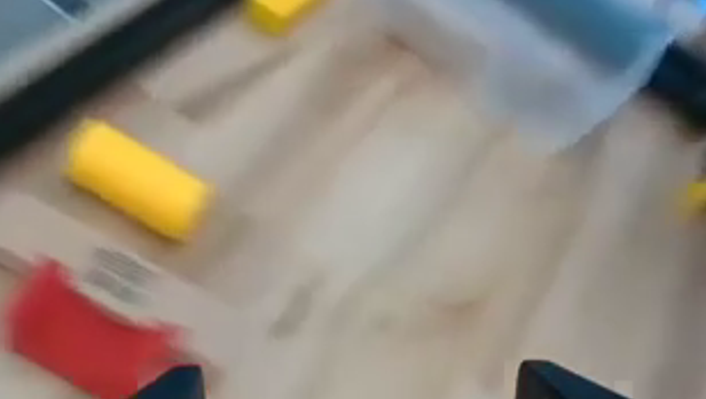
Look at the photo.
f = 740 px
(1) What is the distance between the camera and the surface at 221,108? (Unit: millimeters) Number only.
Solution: 405
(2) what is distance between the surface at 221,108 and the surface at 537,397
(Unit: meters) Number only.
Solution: 0.330
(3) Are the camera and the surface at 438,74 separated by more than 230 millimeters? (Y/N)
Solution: Y
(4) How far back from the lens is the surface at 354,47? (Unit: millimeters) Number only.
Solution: 483
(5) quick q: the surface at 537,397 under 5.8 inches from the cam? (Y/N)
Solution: Y
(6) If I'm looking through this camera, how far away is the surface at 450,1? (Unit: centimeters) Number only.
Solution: 47.7
